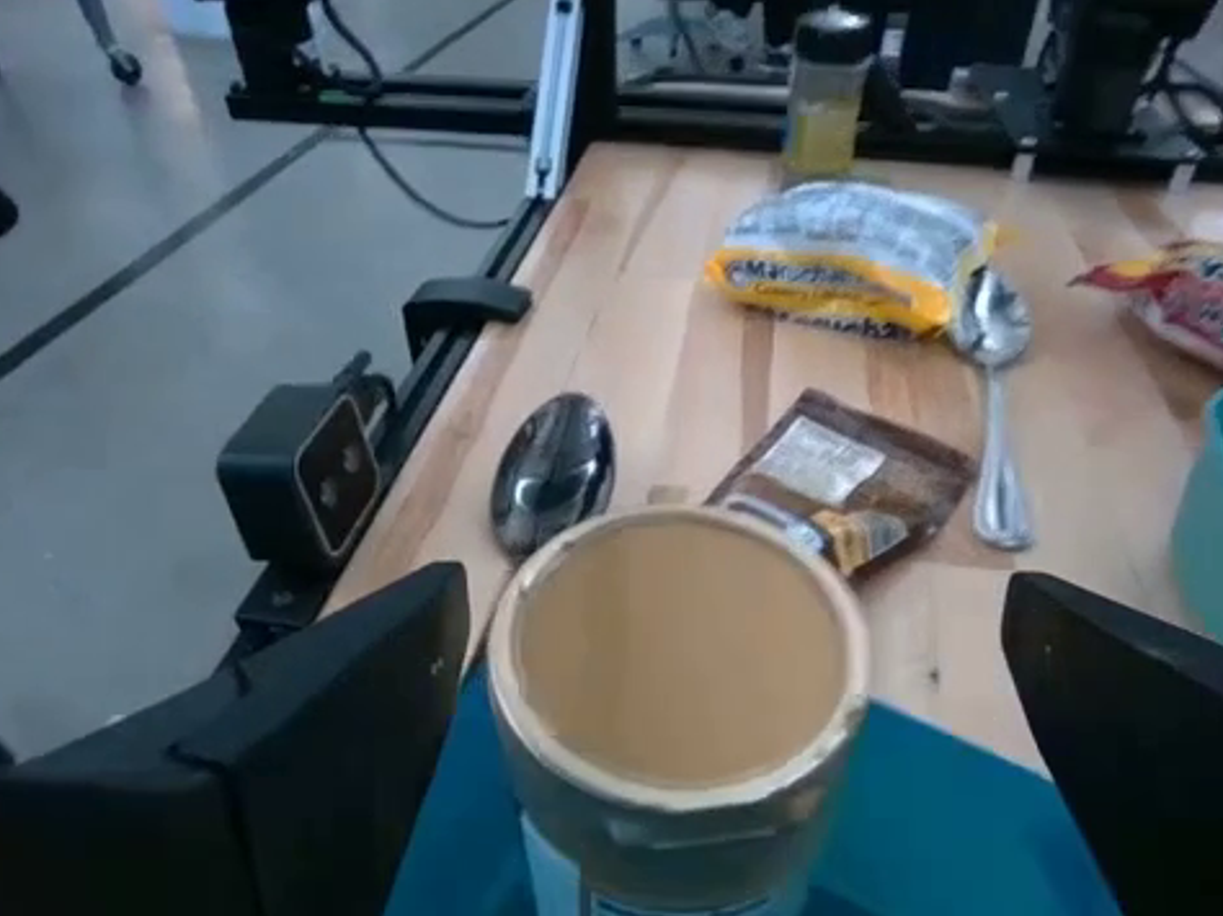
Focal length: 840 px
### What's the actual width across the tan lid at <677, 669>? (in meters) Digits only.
0.055

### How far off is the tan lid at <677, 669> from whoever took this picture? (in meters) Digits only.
0.132

